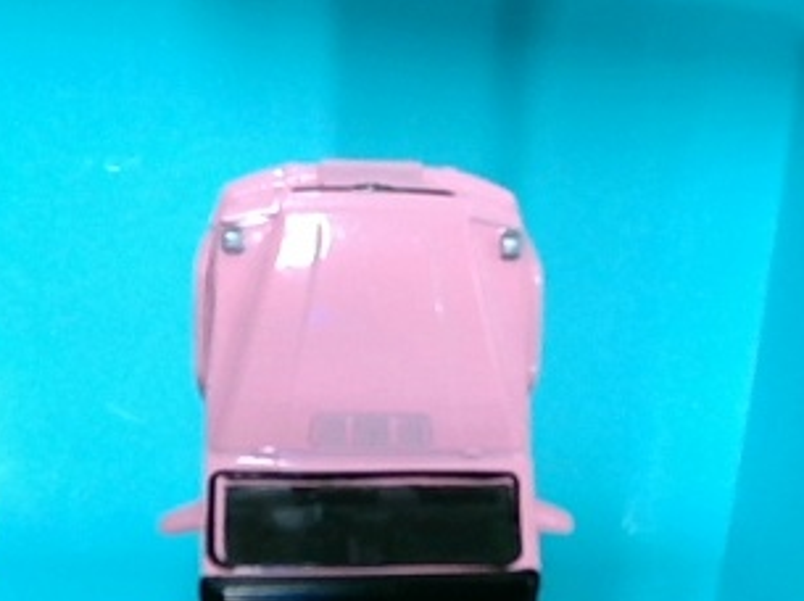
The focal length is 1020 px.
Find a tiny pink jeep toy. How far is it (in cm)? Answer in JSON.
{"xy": [367, 291], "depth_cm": 15.3}
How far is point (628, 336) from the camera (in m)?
0.351
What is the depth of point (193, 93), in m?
0.305
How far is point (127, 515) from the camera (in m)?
0.319
